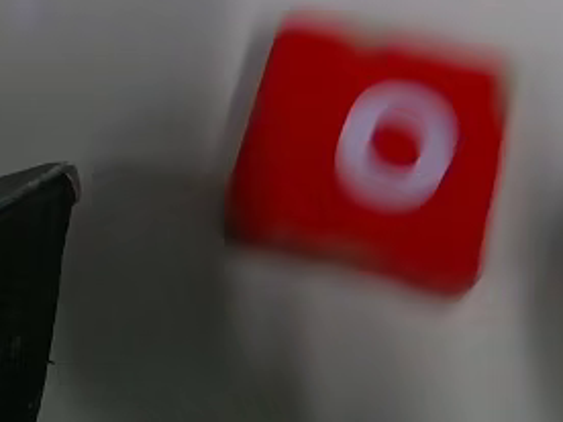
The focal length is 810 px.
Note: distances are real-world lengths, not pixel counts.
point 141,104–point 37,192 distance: 3.2 centimetres
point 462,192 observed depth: 10.7 centimetres
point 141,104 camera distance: 11.6 centimetres
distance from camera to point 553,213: 11.5 centimetres
